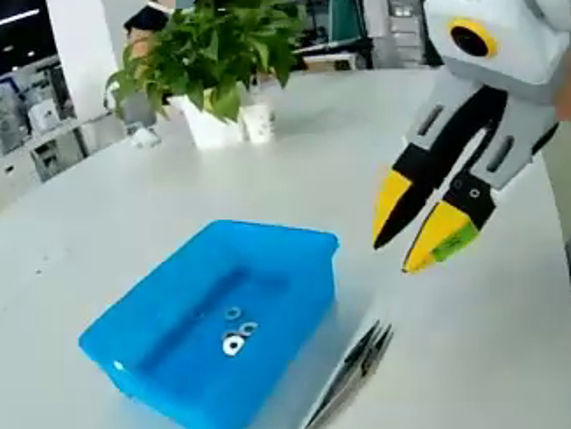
> From where this photo was taken, how far away is the tweezers at [339, 382]? Answer in centimeters. Tell me briefly.
In camera coordinates, the tweezers at [339, 382] has a depth of 21.4cm.
> What's the distance from my viewpoint to the spot at pixel [424, 85]? Answer in centimeters. Tell me briefly.
The camera sees the spot at pixel [424, 85] at a depth of 117.5cm.
> Tell me if the spot at pixel [269, 387] is nearer to the camera than 50cm. (yes/no)
yes
